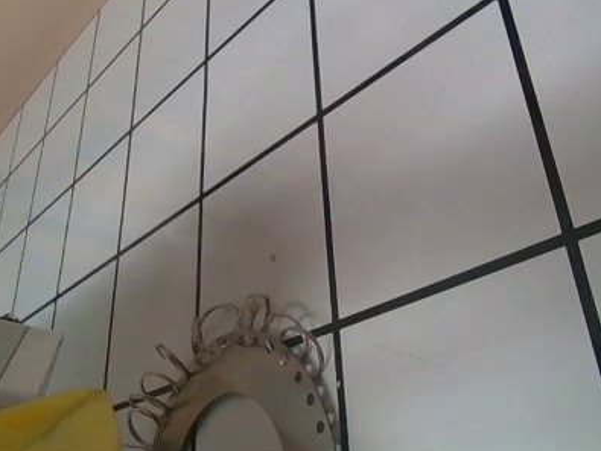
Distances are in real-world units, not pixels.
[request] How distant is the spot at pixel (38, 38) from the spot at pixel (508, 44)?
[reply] 64.1cm
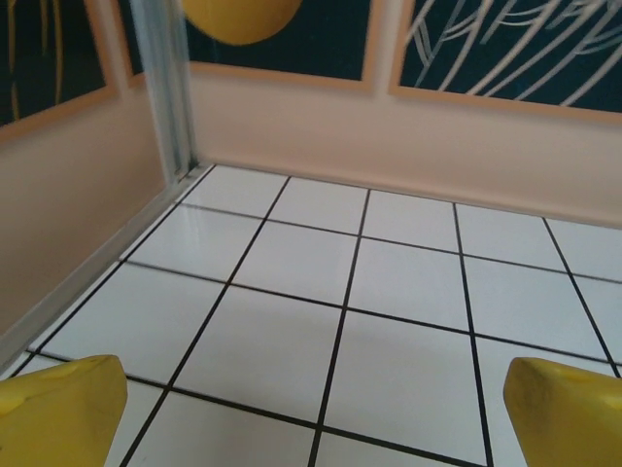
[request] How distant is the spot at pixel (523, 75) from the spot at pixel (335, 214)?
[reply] 24.6cm
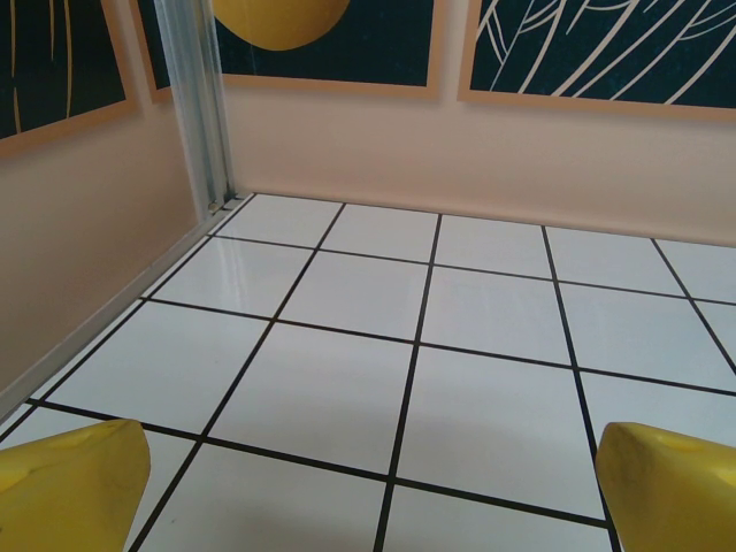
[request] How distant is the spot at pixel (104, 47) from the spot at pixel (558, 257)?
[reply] 42.1cm
